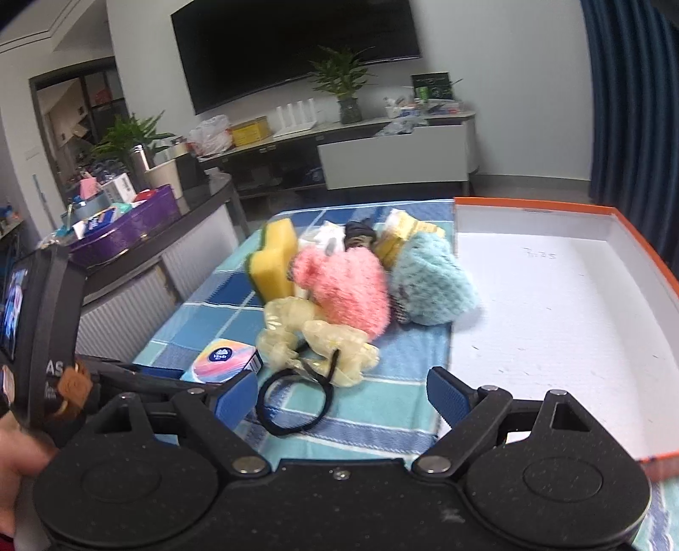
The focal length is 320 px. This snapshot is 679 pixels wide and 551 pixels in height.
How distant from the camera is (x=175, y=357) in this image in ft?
1.00

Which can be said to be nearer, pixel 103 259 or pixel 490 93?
pixel 103 259

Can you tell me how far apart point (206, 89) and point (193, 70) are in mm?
175

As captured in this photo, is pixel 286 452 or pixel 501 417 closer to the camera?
pixel 501 417

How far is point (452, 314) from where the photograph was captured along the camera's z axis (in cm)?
24.7

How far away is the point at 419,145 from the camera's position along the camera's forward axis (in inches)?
43.89

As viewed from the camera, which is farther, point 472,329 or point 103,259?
point 103,259

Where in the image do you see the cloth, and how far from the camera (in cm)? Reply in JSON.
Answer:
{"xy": [382, 407], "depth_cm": 21.7}

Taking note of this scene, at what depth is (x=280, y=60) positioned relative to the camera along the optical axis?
1311 mm

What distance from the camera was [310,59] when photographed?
1278mm

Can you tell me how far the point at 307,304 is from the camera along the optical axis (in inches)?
10.41

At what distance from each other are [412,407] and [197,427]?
0.17 m

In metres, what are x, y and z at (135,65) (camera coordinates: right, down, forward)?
(-1.571, -1.769, 1.514)

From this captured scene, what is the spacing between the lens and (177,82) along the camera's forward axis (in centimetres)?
155.5

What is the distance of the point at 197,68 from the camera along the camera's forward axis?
1.42 metres

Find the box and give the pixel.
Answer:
(637,237)

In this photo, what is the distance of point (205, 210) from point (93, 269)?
0.905 feet

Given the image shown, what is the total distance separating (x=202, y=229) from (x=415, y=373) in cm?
64.7

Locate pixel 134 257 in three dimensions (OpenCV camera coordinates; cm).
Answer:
(-38.8, -7.5, 49.9)
